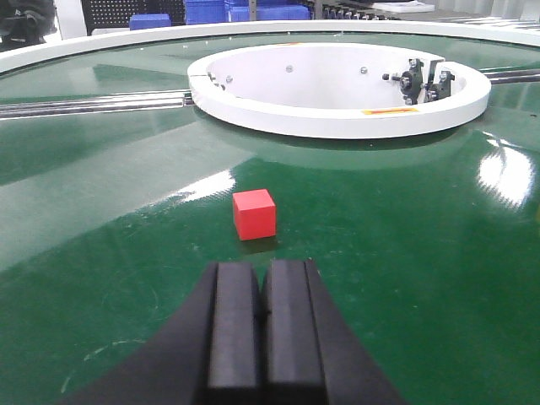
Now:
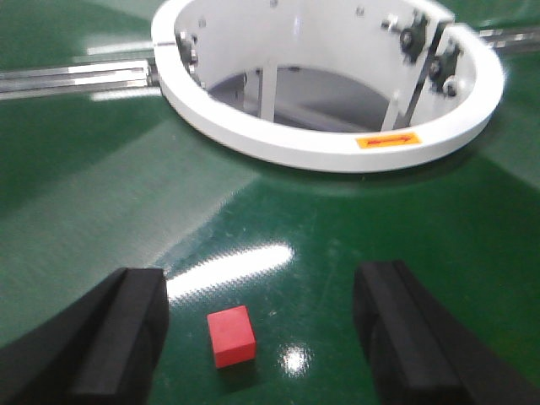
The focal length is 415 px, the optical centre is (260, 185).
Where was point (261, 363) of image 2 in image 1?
[281, 238]
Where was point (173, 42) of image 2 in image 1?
[205, 75]
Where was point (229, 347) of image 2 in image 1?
[252, 208]
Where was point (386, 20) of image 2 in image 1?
[386, 73]
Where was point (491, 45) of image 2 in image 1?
hidden
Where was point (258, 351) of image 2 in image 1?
[279, 232]
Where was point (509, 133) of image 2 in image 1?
[502, 120]
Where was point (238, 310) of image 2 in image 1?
[261, 191]
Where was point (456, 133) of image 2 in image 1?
[450, 107]
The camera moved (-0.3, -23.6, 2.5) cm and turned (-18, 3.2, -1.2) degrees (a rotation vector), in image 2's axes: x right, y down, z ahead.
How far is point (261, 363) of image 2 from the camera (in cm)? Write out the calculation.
Same point in image 1: (281, 238)
Lens distortion: small
With the camera's turn undone = (281, 238) rotated by (18, -3.2, 1.2) degrees = (258, 107)
Parallax in y = 107 − 363 = -256 px
Pixels from centre = 107 − 185 = -78 px
Depth = (focal length × move down − pixels from centre × move ahead) / parallax = (415 × (-23.6) − (-78) × 2.5) / (-256) = (-9794 − (-195)) / (-256) = -9599 / (-256) = 37.5 cm
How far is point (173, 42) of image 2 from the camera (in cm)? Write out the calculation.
Same point in image 1: (205, 75)
Lens distortion: small
With the camera's turn undone = (205, 75) rotated by (18, -3.2, 1.2) degrees = (175, -87)
Parallax in y = -87 − 42 = -129 px
Pixels from centre = -87 − 185 = -272 px
Depth = (focal length × move down − pixels from centre × move ahead) / parallax = (415 × (-23.6) − (-272) × 2.5) / (-129) = (-9794 − (-680)) / (-129) = -9114 / (-129) = 70.7 cm
